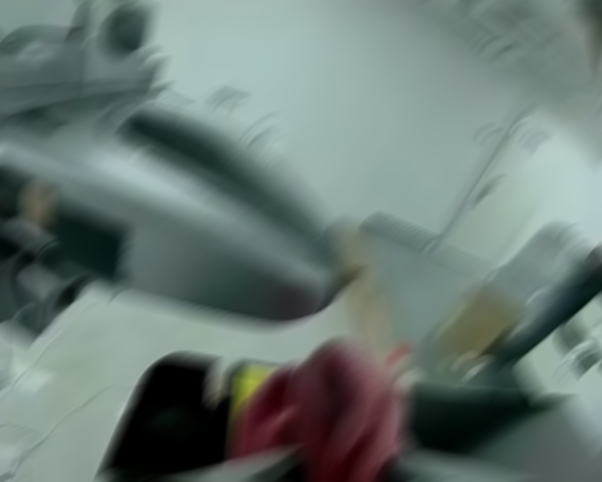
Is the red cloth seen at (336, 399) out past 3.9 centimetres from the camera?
Yes.
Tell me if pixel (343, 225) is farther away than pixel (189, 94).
Yes.
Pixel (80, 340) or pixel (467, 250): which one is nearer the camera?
Pixel (80, 340), by the look of it.
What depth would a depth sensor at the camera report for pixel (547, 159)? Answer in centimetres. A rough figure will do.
It's 276 centimetres away.
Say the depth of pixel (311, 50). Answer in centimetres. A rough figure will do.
261 centimetres.
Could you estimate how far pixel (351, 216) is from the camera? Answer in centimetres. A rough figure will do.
336 centimetres or so.
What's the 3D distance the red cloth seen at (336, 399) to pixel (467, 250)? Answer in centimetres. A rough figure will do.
Roughly 397 centimetres.
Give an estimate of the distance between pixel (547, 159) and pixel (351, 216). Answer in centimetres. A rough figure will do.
The distance is about 249 centimetres.
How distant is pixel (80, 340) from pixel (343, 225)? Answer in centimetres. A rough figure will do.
It comes to 273 centimetres.
